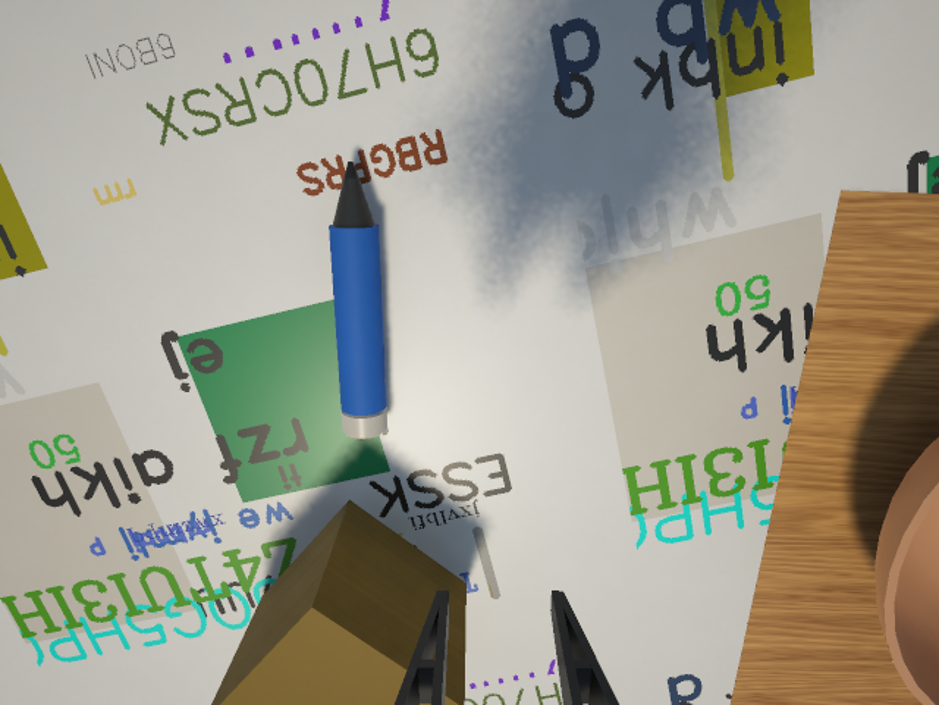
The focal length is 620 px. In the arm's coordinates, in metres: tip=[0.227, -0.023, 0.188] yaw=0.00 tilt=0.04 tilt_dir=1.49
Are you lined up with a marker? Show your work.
Marker: pixel (358, 312)
Spot straight below the gripper: (489, 422)
Gap right in the picture ≈ -0.041 m
Gap up in the picture ≈ 0.044 m
Picture right, in the arm's axes = (cos(yaw), sin(yaw)) = (cos(0.00), sin(0.00)) = (1.000, 0.000)
Picture up, in the arm's axes = (-sin(yaw), cos(yaw)) = (0.000, 1.000)
Move = gap right · picture right + gap up · picture up = -0.041 · (1.000, 0.000) + 0.044 · (0.000, 1.000) = (-0.041, 0.044) m
New position = tip + move = (0.227, -0.023) + (-0.041, 0.044) = (0.186, 0.021) m
Length of the move = √((-0.041)² + 0.044²) = 0.060 m
Lined up (within 0.02 m)? 0.060 ≥ 0.02, so no
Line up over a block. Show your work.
Block: pixel (345, 622)
Spot straight below the gripper: (489, 422)
Gap right in the picture ≈ -0.042 m
Gap up in the picture ≈ -0.039 m
Picture right, in the arm's axes = (cos(yaw), sin(yaw)) = (cos(0.00), sin(0.00)) = (1.000, 0.000)
Picture up, in the arm's axes = (-sin(yaw), cos(yaw)) = (0.000, 1.000)
Move = gap right · picture right + gap up · picture up = -0.042 · (1.000, 0.000) + (-0.039) · (0.000, 1.000) = (-0.042, -0.039) m
New position = tip + move = (0.227, -0.023) + (-0.042, -0.039) = (0.185, -0.062) m
Length of the move = √((-0.042)² + (-0.039)²) = 0.057 m
Already lined up (within 0.02 m)? 0.057 ≥ 0.02, so no
